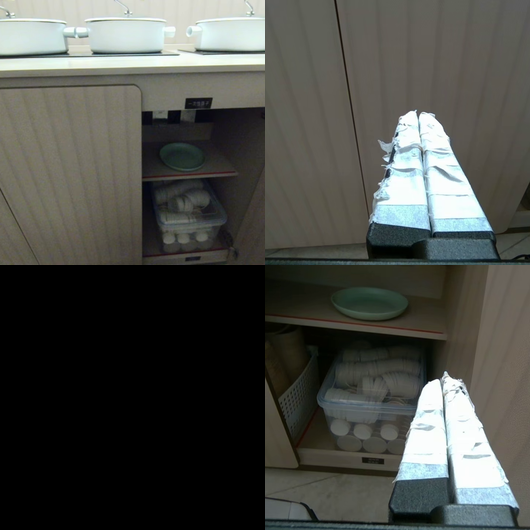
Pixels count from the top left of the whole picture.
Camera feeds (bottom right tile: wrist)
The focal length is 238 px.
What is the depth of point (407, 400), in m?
0.792
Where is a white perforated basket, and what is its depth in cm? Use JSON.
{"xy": [299, 393], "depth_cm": 76.4}
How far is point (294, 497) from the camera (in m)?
0.737
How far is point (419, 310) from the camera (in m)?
0.676
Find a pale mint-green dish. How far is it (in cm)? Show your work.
Position in the image: (369, 302)
Endpoints: (331, 302), (408, 306)
Size in pixels = √((408 - 331)² + (306 - 302)²) = 77 px
Actual size ≈ 19.7 cm
Distance = focal length × actual size / size in pixels = 238 × 19.7 / 77 = 60.9 cm
